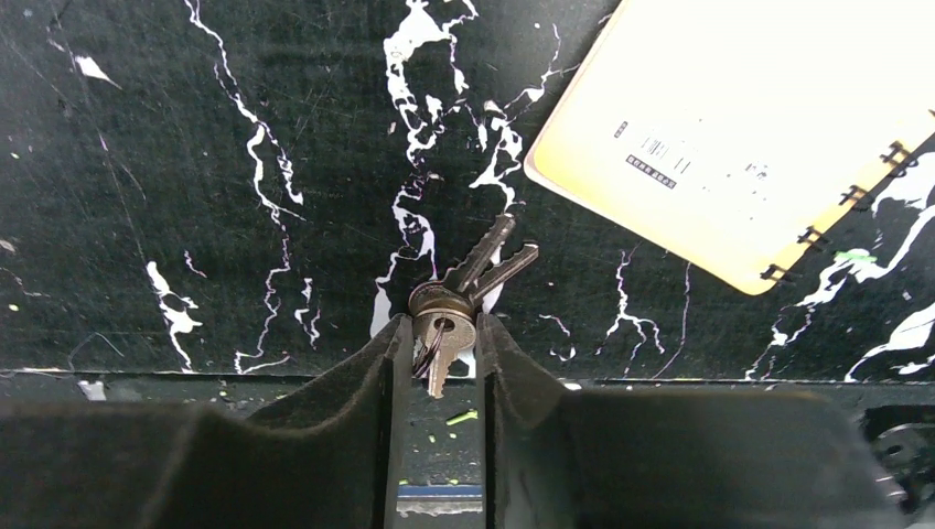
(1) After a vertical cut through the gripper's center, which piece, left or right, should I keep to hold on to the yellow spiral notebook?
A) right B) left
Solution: A
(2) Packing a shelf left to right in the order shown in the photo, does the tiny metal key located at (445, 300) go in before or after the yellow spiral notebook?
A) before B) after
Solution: A
